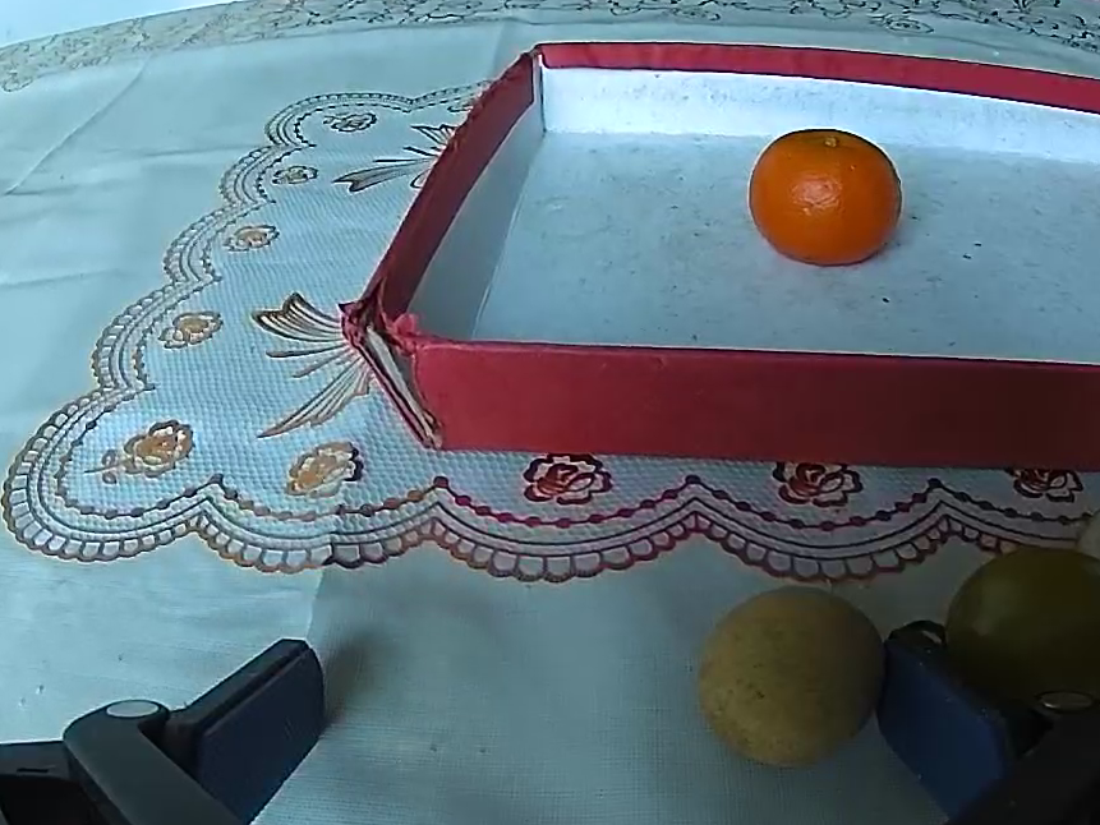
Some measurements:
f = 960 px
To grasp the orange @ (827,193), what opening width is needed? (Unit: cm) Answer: about 4.2 centimetres
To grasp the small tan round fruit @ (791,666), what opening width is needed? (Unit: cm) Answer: about 2.8 centimetres
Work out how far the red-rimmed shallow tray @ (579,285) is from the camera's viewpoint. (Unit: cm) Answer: about 26.1 centimetres
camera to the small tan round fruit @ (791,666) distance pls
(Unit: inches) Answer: about 5.4 inches
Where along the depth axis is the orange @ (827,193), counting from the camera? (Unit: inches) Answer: about 9.8 inches
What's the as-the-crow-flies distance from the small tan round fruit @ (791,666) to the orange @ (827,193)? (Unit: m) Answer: about 0.152 metres
